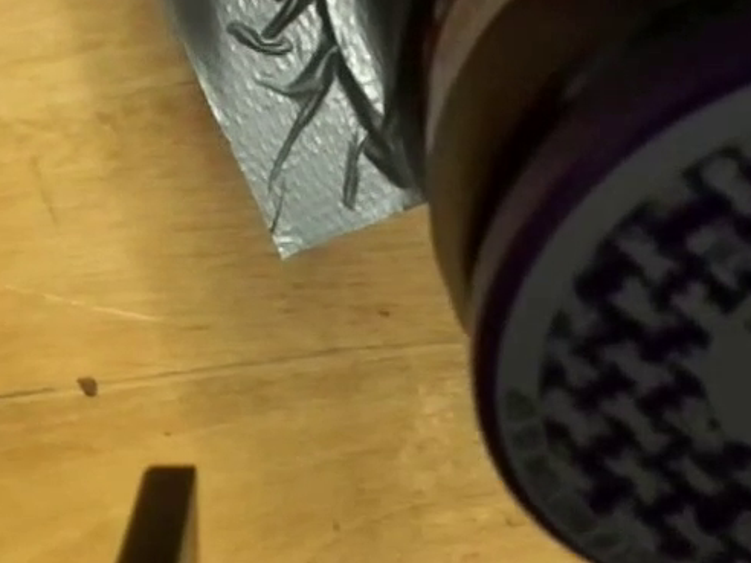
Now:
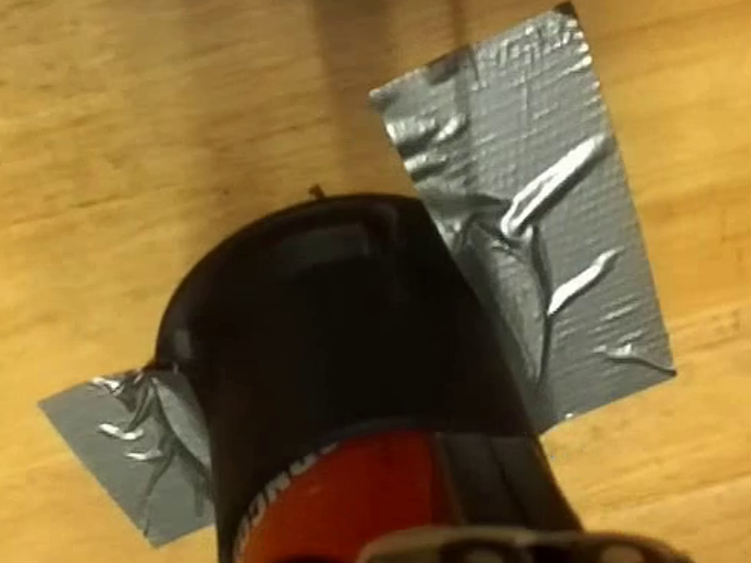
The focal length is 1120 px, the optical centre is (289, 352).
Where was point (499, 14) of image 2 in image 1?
out of view
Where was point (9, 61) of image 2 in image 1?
out of view
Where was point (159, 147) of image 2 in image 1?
out of view
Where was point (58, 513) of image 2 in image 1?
[161, 176]
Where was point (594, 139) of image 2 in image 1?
out of view
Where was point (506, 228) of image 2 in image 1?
out of view
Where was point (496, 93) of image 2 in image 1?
out of view
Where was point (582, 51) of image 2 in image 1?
out of view
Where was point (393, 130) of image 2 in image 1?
out of view
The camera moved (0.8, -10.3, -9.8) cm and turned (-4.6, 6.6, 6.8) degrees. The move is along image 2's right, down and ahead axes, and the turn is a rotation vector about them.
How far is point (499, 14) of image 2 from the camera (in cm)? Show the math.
Same point in image 1: out of view, so can't triangulate
Depth by eye ≈ 24.8 cm
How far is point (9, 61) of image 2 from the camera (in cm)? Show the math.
Same point in image 1: out of view, so can't triangulate
Depth by eye ≈ 24.3 cm
